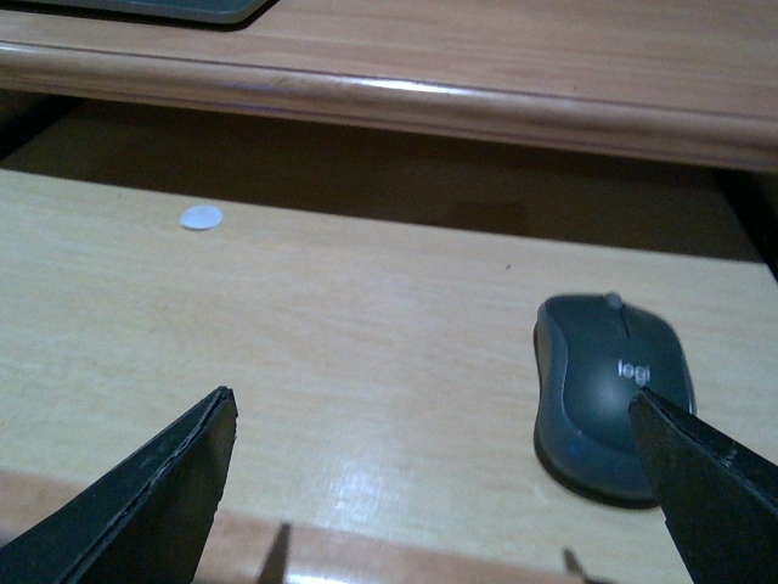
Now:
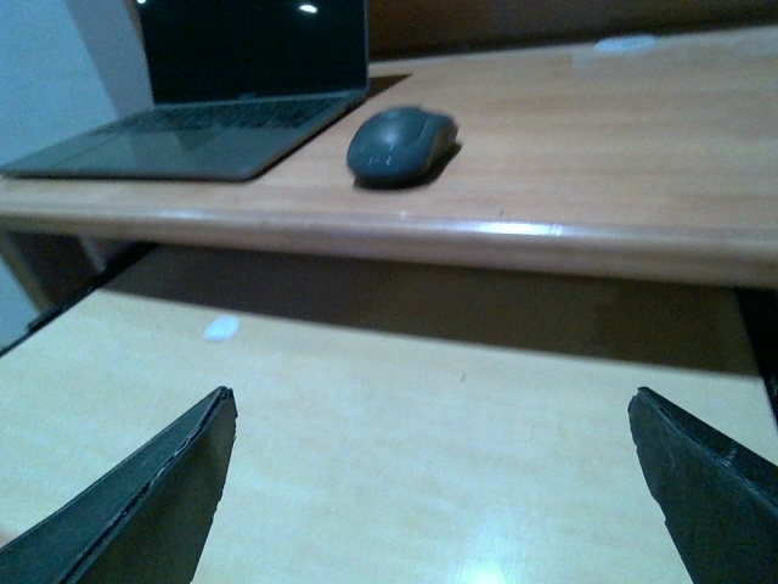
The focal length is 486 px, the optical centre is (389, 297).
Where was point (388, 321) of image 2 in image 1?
[407, 211]
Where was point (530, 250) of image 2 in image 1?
[606, 129]
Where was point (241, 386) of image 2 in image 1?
[255, 282]
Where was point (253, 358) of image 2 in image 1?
[258, 250]
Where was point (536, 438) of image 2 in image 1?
hidden
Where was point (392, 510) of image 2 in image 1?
[484, 401]
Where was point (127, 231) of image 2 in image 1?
[62, 81]
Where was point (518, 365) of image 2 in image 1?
[559, 255]
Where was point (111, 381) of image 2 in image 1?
[68, 281]
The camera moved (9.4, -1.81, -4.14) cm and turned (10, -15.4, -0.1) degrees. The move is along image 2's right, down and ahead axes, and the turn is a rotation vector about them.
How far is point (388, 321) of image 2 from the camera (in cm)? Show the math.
Same point in image 1: (407, 211)
Lens distortion: small
With the camera's turn undone = (407, 211) rotated by (-10, 15.4, 0.1) degrees = (541, 295)
Disparity in x = 541 - 388 = 153 px
Pixels from centre = 541 - 389 = 152 px
Depth = (focal length × move right - pixels from centre × move ahead) / disparity = (486 × 9.4 - 152 × (-4.14)) / 153 = (4568.4 - (-629.28)) / 153 = 5197.68 / 153 = 34.0 cm
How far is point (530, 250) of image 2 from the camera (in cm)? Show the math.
Same point in image 1: (606, 129)
Lens distortion: small
With the camera's turn undone = (606, 129) rotated by (-10, 15.4, 0.1) degrees = (773, 200)
Disparity in x = 773 - 530 = 243 px
Pixels from centre = 773 - 389 = 384 px
Depth = (focal length × move right - pixels from centre × move ahead) / disparity = (486 × 9.4 - 384 × (-4.14)) / 243 = (4568.4 - (-1589.76)) / 243 = 6158.16 / 243 = 25.3 cm
